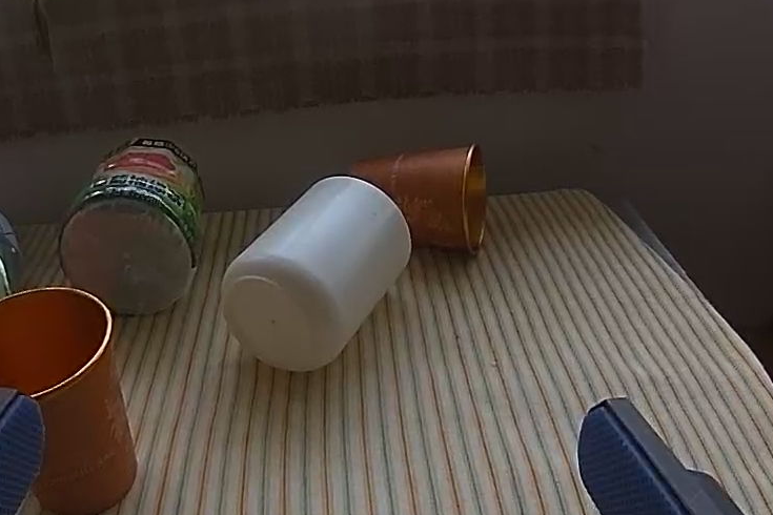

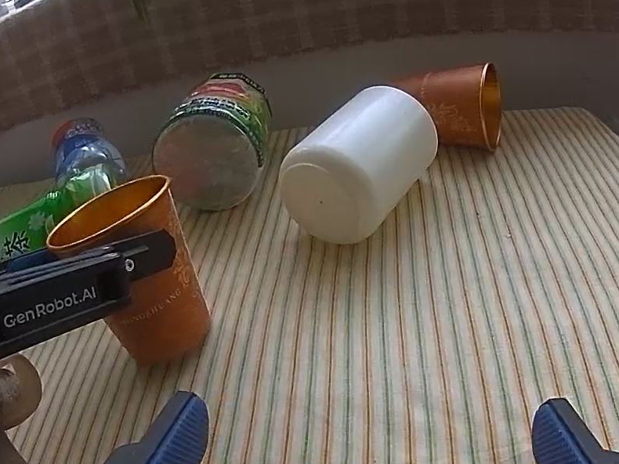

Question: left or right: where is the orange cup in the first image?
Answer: left

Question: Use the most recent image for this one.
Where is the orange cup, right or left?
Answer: right

